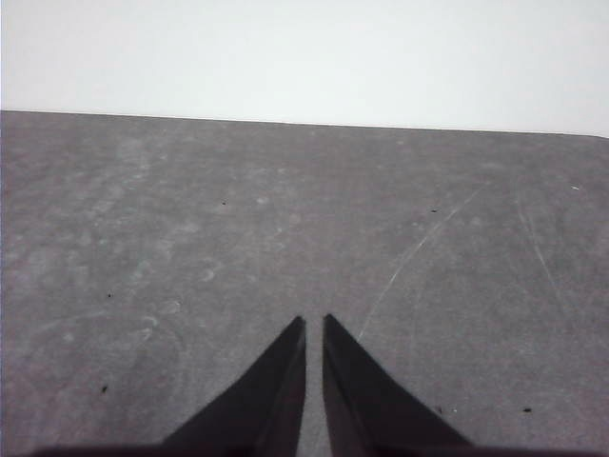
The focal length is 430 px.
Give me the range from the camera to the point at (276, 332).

301 millimetres.

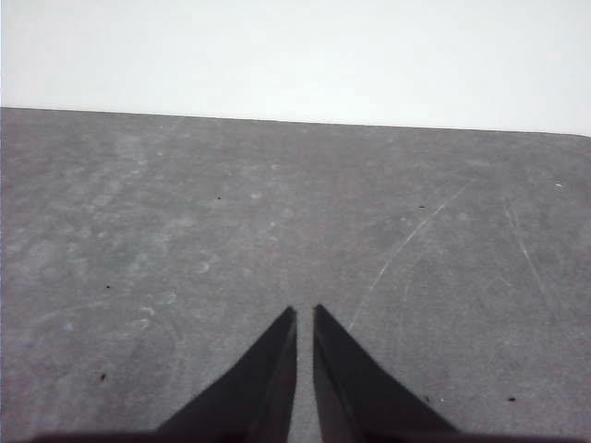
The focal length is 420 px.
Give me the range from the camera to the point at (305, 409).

244 millimetres.

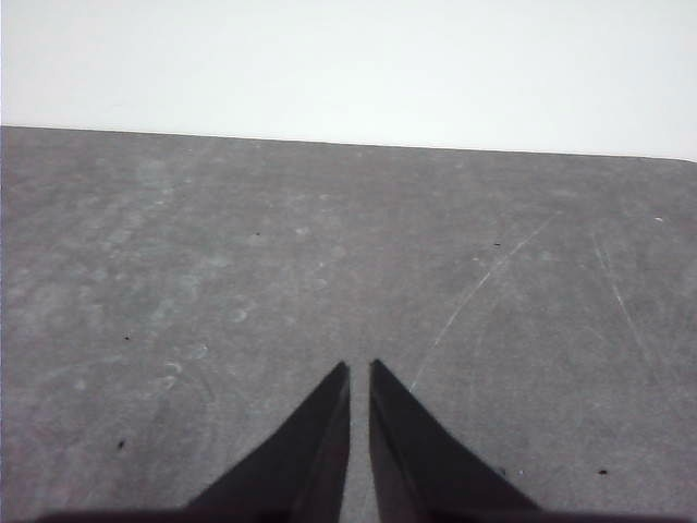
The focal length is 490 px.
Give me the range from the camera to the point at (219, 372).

304 millimetres.

